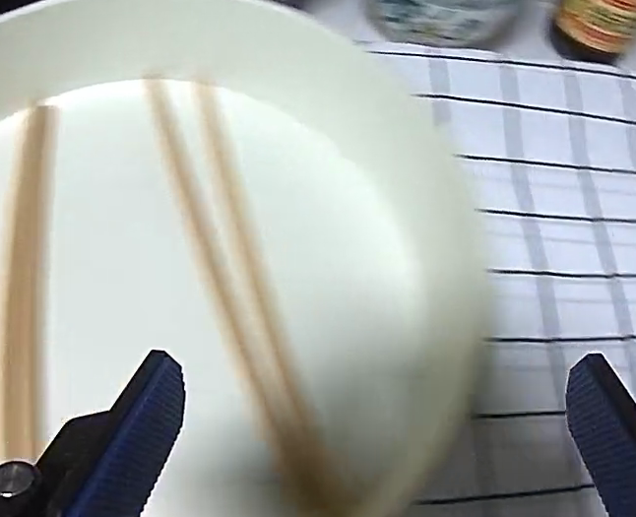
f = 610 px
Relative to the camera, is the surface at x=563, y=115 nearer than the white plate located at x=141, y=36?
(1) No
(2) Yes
1
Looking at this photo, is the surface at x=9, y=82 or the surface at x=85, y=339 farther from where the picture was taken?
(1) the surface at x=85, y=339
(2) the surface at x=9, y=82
2
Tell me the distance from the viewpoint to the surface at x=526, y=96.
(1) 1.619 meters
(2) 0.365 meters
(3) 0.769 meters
2
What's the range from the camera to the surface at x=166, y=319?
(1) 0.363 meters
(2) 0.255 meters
2
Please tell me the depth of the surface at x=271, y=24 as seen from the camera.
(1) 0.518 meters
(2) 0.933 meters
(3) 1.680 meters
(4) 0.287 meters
4
